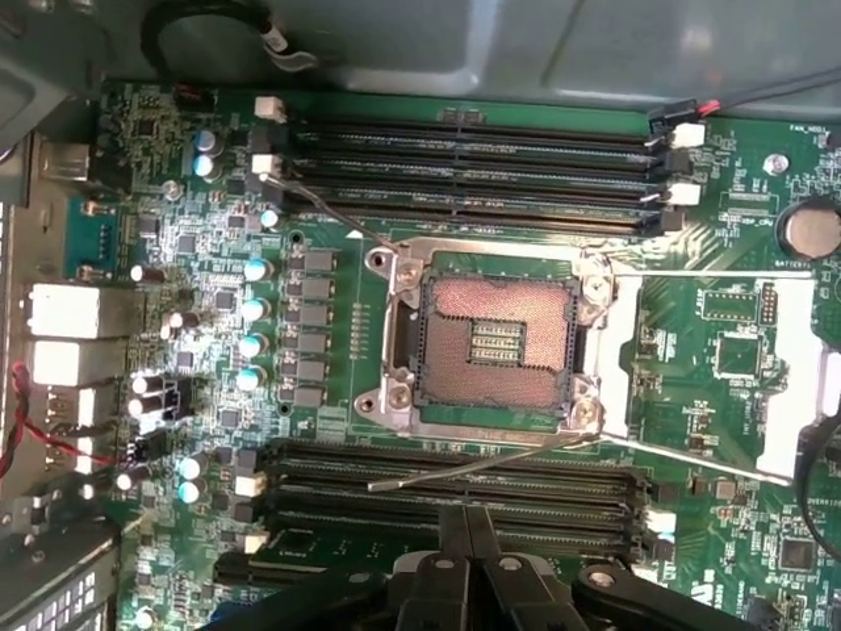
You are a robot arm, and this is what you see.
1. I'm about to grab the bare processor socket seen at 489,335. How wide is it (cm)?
5.7
